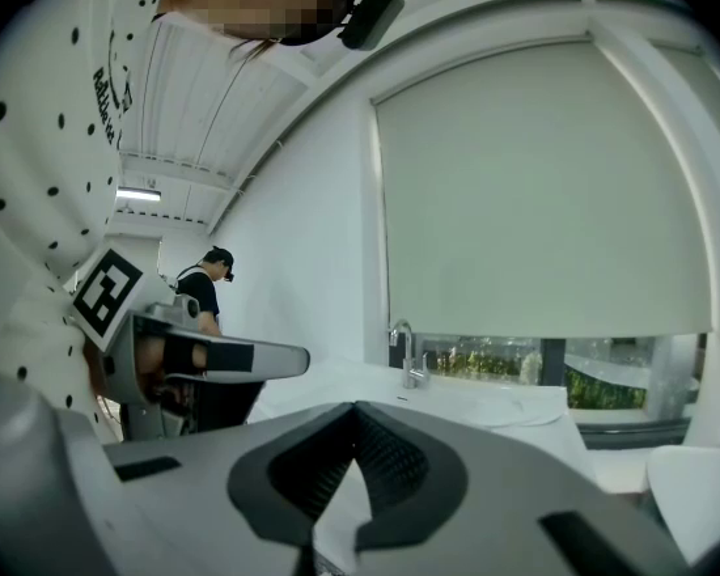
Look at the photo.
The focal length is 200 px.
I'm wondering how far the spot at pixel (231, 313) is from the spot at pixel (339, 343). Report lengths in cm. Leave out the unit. 186.0
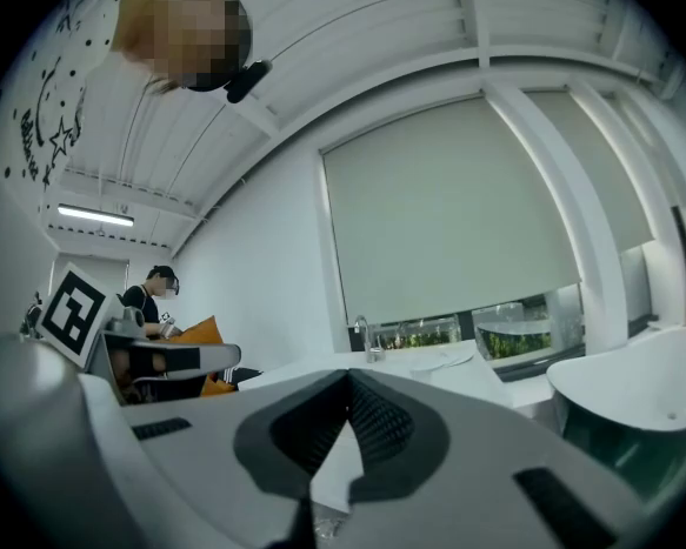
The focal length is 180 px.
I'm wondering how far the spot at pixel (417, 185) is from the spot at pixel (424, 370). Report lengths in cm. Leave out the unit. 111.2
